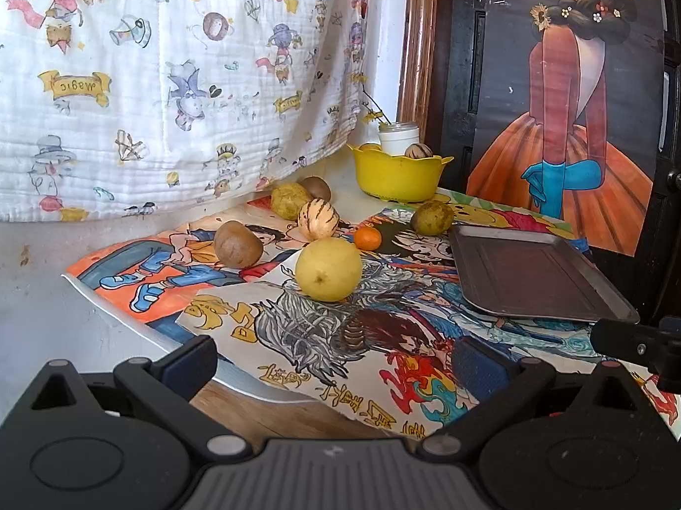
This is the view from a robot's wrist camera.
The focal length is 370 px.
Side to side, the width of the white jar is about 7.6 cm.
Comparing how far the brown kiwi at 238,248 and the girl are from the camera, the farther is the girl.
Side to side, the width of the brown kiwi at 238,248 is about 4.9 cm.
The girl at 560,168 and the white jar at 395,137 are 57.3 cm apart.
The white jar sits 67.6 cm from the camera.
